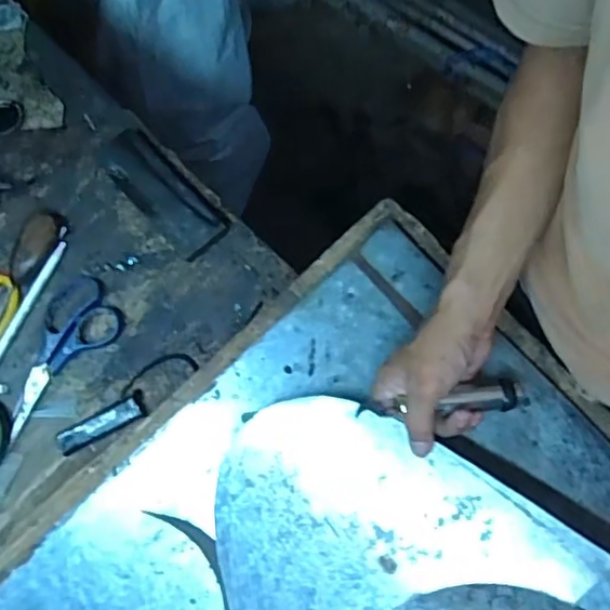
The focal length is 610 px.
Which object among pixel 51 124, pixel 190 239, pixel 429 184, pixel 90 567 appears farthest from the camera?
pixel 429 184

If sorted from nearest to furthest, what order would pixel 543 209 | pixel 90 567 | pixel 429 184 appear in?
pixel 543 209 → pixel 90 567 → pixel 429 184

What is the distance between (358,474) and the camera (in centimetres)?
50.1

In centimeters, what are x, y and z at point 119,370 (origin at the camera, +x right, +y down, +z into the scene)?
(-17.5, 6.2, 57.9)

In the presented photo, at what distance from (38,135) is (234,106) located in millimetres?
626

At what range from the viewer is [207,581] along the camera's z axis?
0.517 m

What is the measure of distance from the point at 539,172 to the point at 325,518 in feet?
1.062

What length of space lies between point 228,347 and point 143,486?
0.140 m

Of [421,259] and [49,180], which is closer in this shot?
[421,259]

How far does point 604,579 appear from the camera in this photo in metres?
0.456

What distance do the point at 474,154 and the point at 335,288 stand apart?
1.111 metres

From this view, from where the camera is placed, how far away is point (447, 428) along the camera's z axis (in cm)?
49.8

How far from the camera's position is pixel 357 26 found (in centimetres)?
159.6

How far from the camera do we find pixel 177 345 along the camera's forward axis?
0.583 m

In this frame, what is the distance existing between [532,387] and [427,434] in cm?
11.7

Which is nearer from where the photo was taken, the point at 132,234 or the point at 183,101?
the point at 132,234

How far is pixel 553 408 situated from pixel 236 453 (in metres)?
0.281

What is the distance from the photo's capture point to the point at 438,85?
1572 millimetres

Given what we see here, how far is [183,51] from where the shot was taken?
1.095 metres

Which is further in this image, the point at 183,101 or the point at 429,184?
the point at 429,184

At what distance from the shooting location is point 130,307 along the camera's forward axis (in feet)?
1.947

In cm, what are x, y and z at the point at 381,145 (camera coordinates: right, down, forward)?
(19.6, -40.9, 155.0)

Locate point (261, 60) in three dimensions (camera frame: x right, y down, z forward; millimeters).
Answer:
(-113, -636, 1578)
